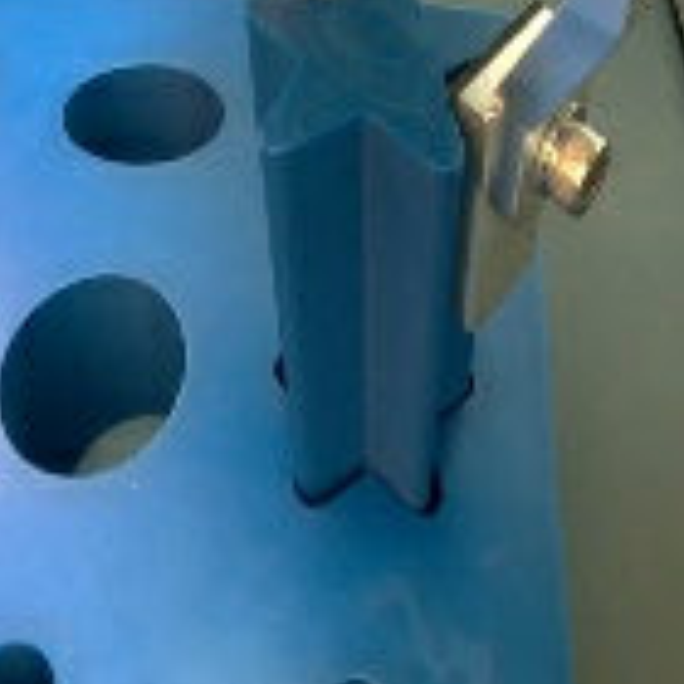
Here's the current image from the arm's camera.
(1) Which one is more distant from the lens: point column 21, row 31 or the blue block at column 56, row 603?
Solution: point column 21, row 31
(2) Quick one: depth of point column 2, row 256?
Solution: 7.6 in
(3) Point column 129, row 481 — depth?
Solution: 6.5 in
(4) Can you tell how far point column 100, row 398 is from the camera?
Solution: 8.4 in
(5) Distance of point column 388, row 90 from the lens?
Solution: 4.5 in
(6) What is the true 3D distance from the blue block at column 56, row 603 to point column 2, row 256?
Solution: 2.9 in
